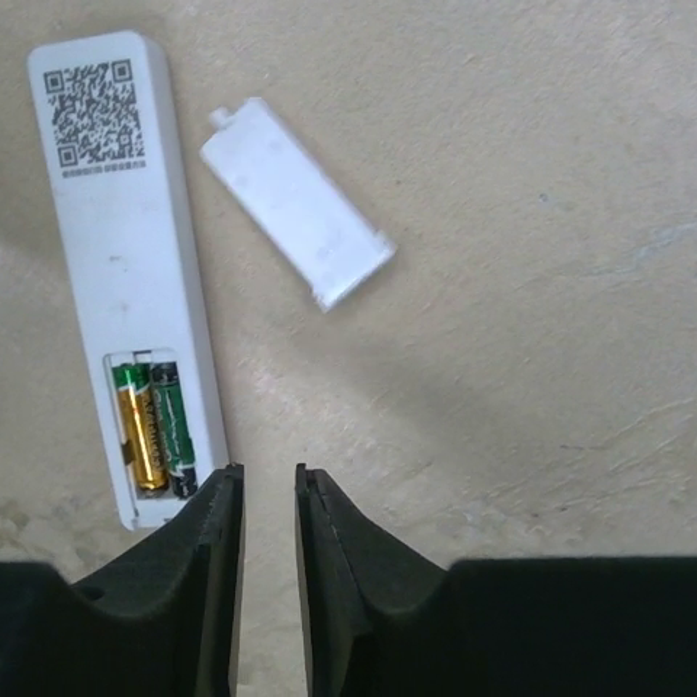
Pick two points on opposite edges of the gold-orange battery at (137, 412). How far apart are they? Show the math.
Physical size ≈ 4.2 cm
Edges: (129, 365), (152, 489)
Size in the image = sqrt((152 - 129)^2 + (489 - 365)^2) = 126 px
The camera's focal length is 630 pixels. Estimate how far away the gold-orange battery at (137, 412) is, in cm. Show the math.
Distance from the camera = focal length * physical size / size in the image = 630 * 4.2 / 126 = 21.0 cm
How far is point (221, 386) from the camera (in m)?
0.213
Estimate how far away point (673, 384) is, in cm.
19.4
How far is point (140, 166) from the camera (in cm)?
17.5
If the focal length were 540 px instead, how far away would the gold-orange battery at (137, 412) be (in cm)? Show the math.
Distance from the camera = focal length * physical size / size in the image = 540 * 4.2 / 126 = 18.0 cm
